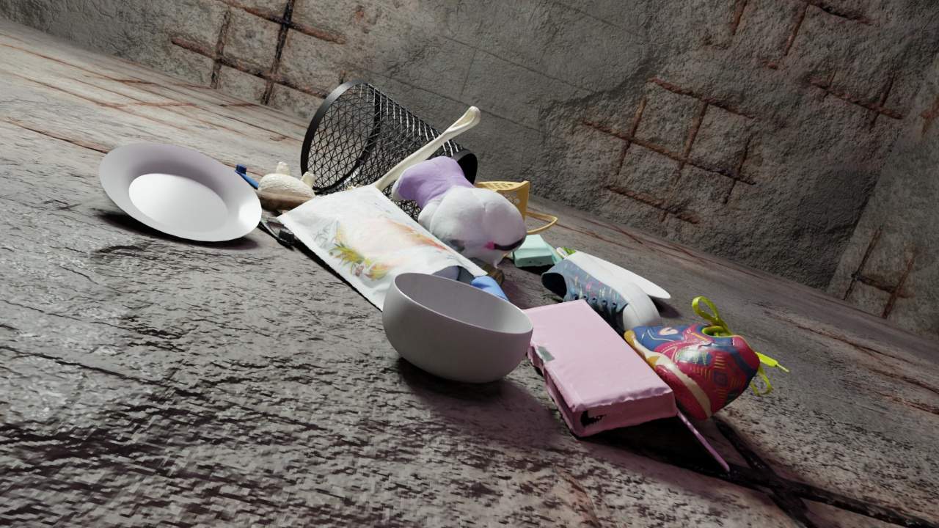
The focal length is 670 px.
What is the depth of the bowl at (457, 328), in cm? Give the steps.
Edges: (383, 305), (526, 352)
True size ≈ 13.3 cm
Size in the image = √((526 - 383)² + (352 - 305)²) = 151 px
Depth = focal length · true size / size in the image = 670 · 13.3 / 151 = 59.0 cm
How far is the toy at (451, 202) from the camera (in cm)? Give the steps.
Edges: (419, 162), (514, 250)
True size ≈ 18.2 cm
Size in the image = √((514 - 419)² + (250 - 162)²) = 129 px
Depth = focal length · true size / size in the image = 670 · 18.2 / 129 = 94.5 cm
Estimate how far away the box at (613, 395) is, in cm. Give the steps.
Edges: (565, 301), (728, 471)
True size ≈ 23.2 cm
Size in the image = √((728 - 565)² + (471 - 301)²) = 236 px
Depth = focal length · true size / size in the image = 670 · 23.2 / 236 = 65.9 cm
